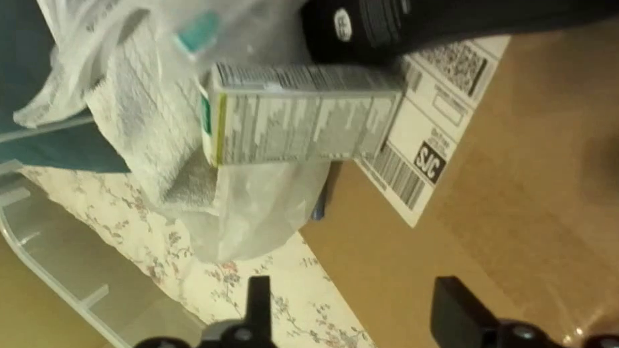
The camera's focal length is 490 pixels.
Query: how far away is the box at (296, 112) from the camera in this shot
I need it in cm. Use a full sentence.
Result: The box at (296, 112) appears at a camera distance of 25.6 centimetres.
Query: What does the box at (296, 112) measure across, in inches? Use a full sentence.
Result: The box at (296, 112) has a width of 2.1 inches.
